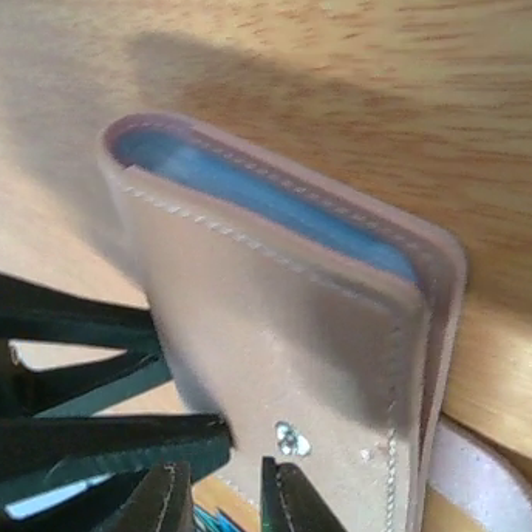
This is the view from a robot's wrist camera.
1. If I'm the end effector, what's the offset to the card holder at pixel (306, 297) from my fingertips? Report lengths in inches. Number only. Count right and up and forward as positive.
[0.5, 1.2, 0.3]
